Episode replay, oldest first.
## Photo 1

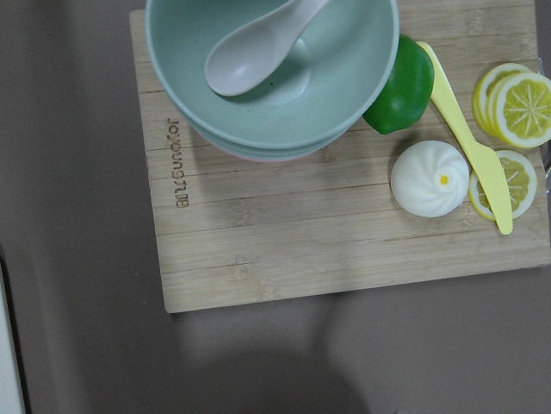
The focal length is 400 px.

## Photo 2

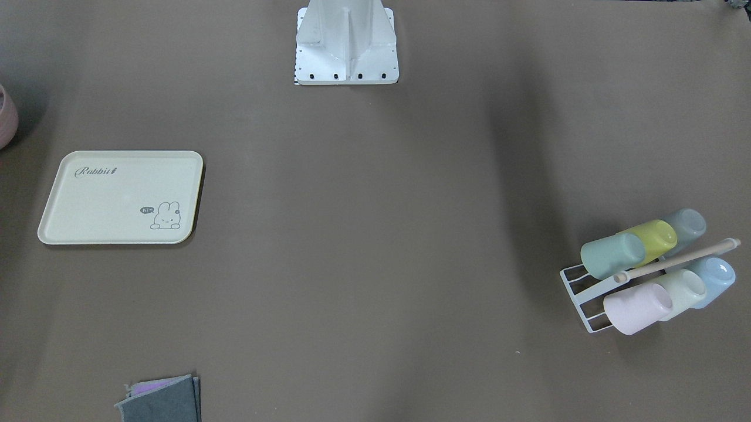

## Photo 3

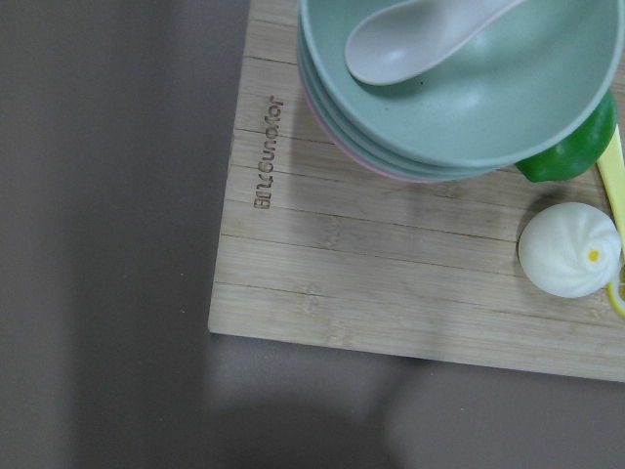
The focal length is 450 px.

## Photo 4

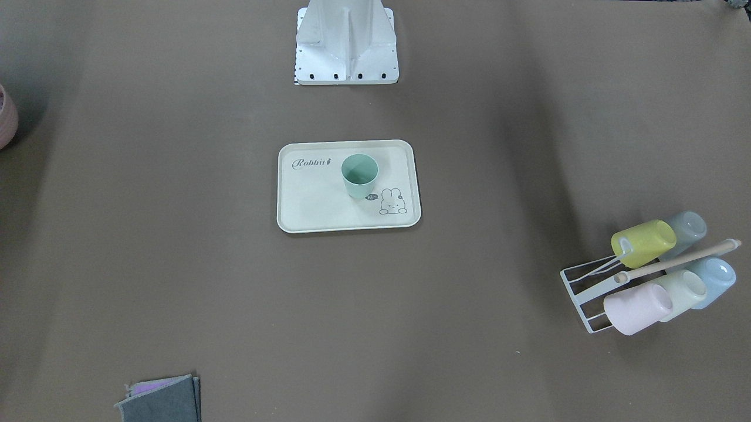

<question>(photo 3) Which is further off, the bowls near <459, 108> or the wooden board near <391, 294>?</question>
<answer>The wooden board</answer>
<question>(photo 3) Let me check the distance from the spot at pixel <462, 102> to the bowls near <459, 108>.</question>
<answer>0.004 m</answer>
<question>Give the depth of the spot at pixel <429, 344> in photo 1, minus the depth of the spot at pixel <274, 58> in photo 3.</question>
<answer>0.075 m</answer>
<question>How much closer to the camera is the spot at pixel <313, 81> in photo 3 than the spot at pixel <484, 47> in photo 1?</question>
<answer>0.137 m</answer>
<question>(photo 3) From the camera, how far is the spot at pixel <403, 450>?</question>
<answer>0.323 m</answer>
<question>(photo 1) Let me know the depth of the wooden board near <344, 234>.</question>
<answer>0.329 m</answer>
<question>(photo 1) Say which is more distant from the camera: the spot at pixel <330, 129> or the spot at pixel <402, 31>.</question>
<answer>The spot at pixel <402, 31></answer>
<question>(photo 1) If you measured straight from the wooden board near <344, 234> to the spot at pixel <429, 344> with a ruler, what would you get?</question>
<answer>0.132 m</answer>
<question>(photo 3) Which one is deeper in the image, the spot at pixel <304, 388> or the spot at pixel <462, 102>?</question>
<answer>The spot at pixel <304, 388></answer>
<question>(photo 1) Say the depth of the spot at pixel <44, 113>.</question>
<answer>0.323 m</answer>
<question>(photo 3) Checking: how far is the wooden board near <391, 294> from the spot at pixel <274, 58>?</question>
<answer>0.168 m</answer>
